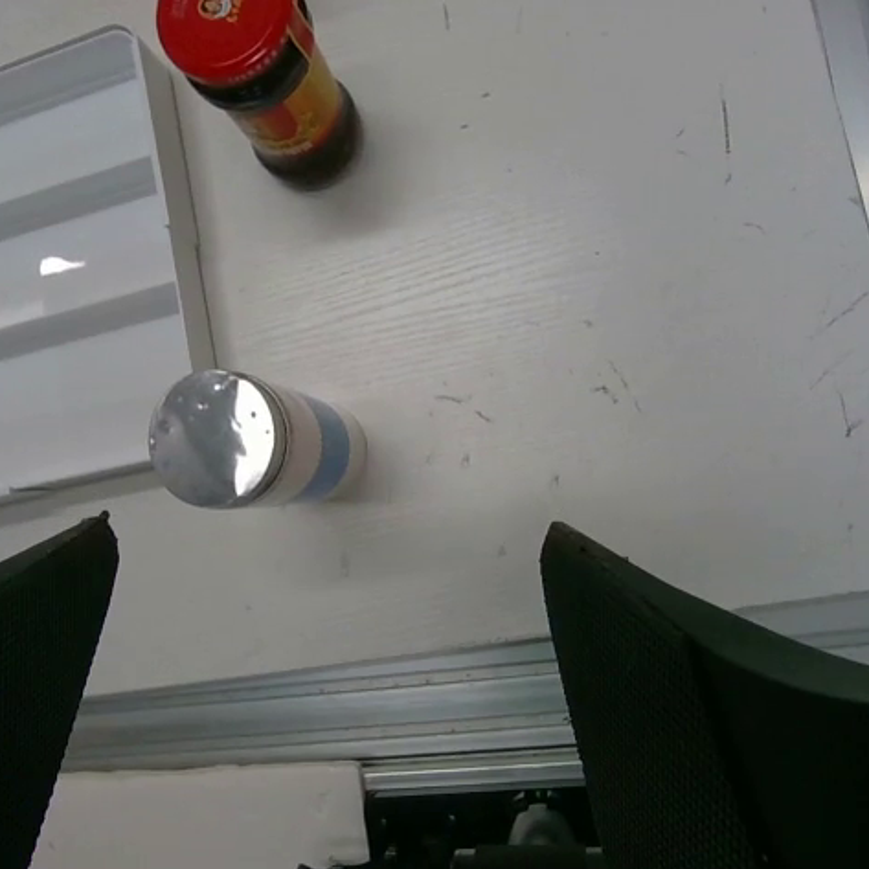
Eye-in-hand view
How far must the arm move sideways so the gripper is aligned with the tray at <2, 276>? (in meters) 0.238 m left.
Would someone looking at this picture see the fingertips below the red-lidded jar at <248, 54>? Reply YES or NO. YES.
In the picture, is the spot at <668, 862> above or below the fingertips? Below.
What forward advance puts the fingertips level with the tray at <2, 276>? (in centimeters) Approx. 31.7 cm.
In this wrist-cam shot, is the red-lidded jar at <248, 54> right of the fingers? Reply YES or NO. NO.
